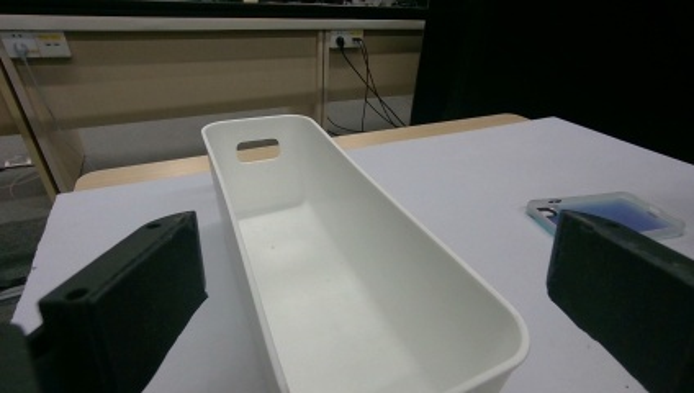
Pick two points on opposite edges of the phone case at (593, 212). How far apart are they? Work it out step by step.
Real span ≈ 16.6 cm
Opposite edges: (527, 209), (673, 216)
Apparent span = √((673 − 527)² + (216 − 209)²) = 146 px
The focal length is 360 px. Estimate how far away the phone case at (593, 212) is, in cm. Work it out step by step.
Depth = focal length × real span ÷ apparent span = 360 × 16.6 ÷ 146 = 40.9 cm
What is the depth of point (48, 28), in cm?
122.6
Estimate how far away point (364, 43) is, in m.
1.73
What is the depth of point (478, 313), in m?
0.16
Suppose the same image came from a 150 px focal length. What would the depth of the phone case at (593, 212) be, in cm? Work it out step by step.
Depth = focal length × real span ÷ apparent span = 150 × 16.6 ÷ 146 = 17.1 cm
